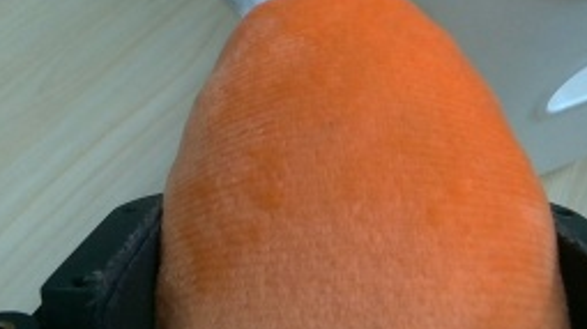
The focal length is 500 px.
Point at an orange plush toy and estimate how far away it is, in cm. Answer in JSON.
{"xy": [364, 327], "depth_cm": 6.5}
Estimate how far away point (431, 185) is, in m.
0.071
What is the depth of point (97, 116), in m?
0.277
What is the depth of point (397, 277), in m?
0.067
